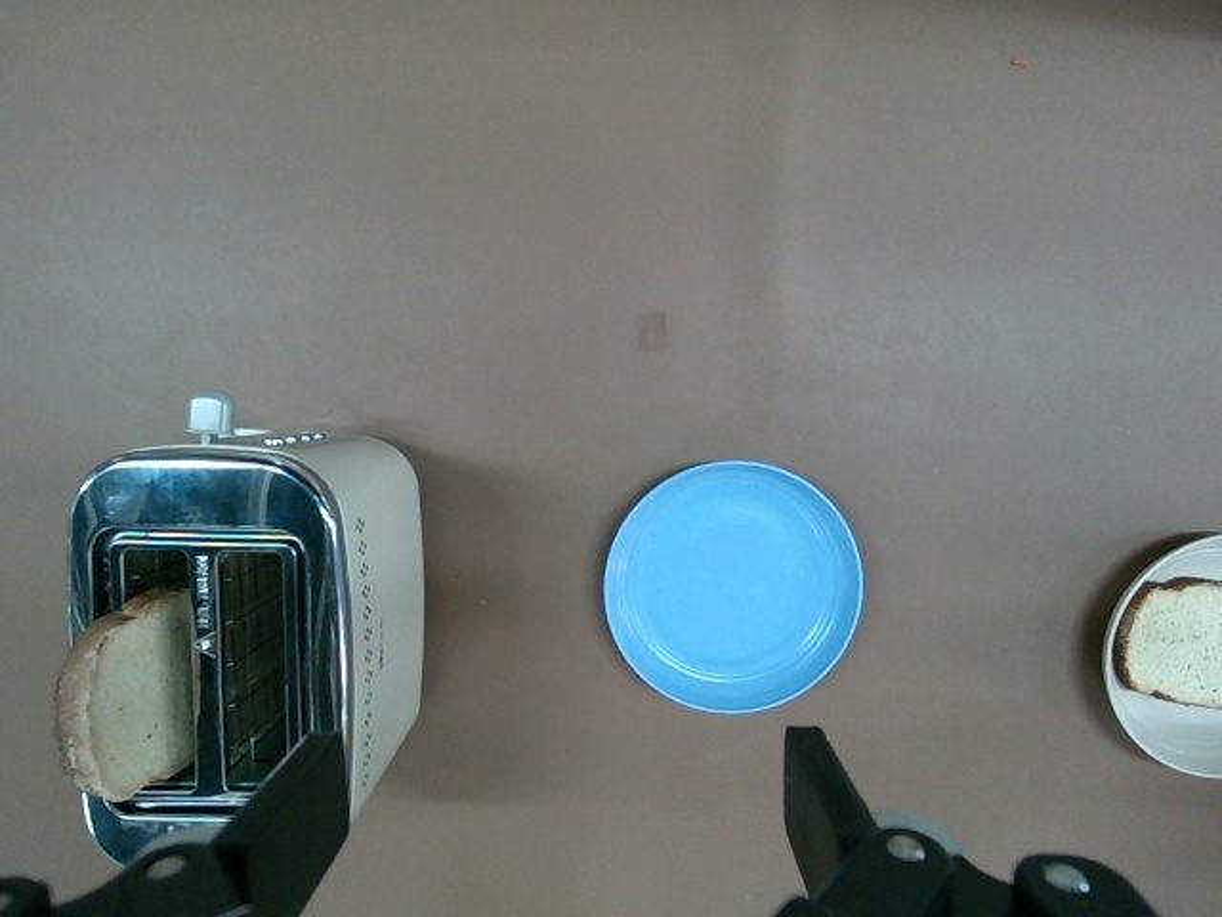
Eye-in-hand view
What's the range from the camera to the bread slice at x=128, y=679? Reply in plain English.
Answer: About 15.2 inches.
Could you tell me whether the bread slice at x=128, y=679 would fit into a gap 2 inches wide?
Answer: no
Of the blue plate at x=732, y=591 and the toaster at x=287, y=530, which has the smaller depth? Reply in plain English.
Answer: The toaster, it seems.
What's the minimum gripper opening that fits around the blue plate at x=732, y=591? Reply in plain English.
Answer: My estimate is 7.7 inches.
